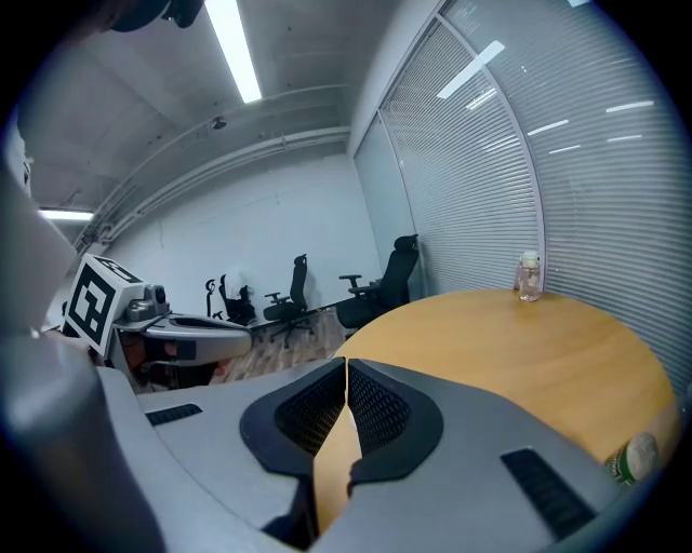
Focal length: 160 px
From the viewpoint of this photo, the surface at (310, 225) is 2.51 m away.
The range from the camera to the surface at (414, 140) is 1.05 m.
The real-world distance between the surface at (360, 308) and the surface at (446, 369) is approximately 1.16 m.
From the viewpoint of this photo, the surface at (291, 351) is 1.81 m away.
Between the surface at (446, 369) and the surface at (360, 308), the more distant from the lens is the surface at (360, 308).
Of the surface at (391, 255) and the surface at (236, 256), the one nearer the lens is the surface at (391, 255).
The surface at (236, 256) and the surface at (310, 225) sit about 1.35 m from each other.
